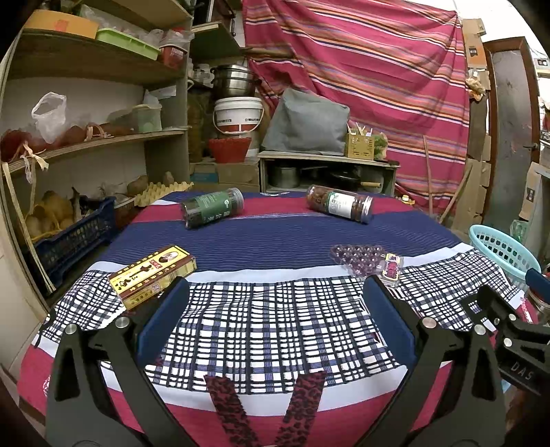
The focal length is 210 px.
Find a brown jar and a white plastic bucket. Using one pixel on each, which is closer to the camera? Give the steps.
Brown jar: pixel (350, 205), depth ~ 41.5 cm
White plastic bucket: pixel (237, 115), depth ~ 111.3 cm
Depths: 41.5 < 111.3
Closer: brown jar
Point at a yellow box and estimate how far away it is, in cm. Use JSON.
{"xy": [360, 146], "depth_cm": 103.1}
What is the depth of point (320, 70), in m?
1.154
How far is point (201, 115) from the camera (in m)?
1.123
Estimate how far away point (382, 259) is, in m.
0.285
